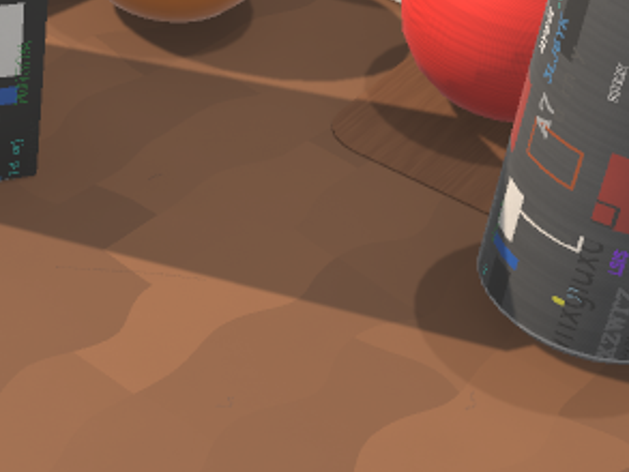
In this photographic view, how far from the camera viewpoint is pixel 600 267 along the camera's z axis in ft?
1.458

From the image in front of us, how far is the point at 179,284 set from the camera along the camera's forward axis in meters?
0.467

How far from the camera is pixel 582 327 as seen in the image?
45.6 centimetres

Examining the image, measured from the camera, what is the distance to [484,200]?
0.518 metres

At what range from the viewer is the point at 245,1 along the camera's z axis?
1.939ft

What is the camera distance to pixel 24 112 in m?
0.480
